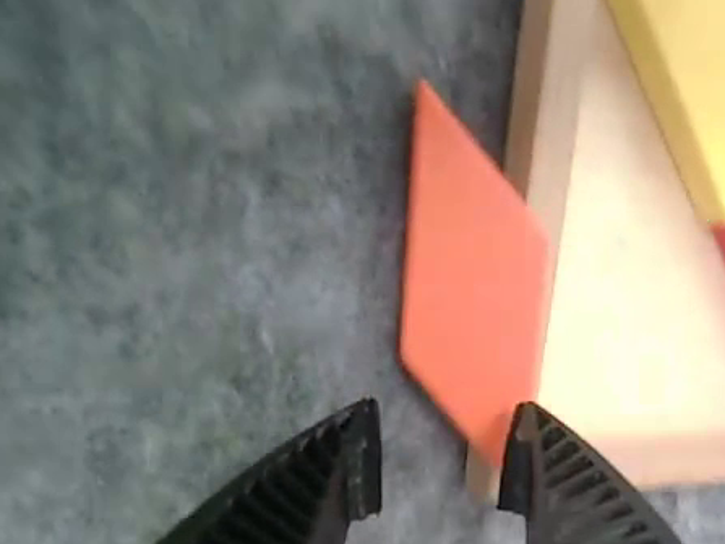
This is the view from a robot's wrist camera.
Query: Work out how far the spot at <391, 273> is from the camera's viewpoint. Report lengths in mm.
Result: The spot at <391, 273> sits about 136mm away.
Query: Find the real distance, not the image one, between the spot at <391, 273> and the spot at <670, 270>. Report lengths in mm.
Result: Close to 73mm.
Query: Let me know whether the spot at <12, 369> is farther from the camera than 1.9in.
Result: Yes
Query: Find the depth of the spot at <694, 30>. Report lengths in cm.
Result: Depth: 15.0cm.
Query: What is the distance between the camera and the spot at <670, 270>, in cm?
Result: Maybe 16.6cm.
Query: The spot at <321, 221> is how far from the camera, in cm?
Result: About 12.9cm.
